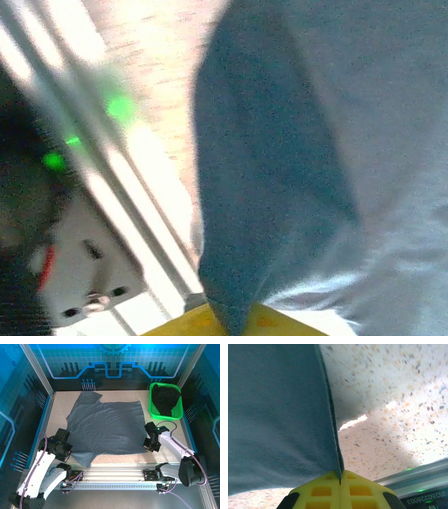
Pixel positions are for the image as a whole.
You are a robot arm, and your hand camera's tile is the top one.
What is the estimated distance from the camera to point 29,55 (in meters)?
0.184

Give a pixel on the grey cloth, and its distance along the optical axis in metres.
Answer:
[277,162], 0.218 metres

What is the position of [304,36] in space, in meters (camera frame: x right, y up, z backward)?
(0.042, 0.069, -0.193)

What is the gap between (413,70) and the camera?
206mm

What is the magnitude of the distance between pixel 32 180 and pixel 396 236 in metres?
0.229

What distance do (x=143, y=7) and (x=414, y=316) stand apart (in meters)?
0.293

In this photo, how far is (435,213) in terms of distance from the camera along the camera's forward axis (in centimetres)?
24.5

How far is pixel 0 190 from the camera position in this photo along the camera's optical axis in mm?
145

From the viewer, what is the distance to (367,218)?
0.240 m

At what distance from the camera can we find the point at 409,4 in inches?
7.59

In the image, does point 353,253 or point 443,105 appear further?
point 353,253

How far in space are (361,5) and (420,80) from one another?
0.057 m

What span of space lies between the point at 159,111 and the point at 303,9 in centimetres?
9.1

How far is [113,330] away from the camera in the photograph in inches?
9.94

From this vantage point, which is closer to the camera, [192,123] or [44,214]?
[44,214]

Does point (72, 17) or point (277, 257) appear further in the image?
point (277, 257)

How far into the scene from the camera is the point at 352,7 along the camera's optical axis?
0.190 meters

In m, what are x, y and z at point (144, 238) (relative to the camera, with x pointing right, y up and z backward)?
(-0.050, -0.045, -0.228)
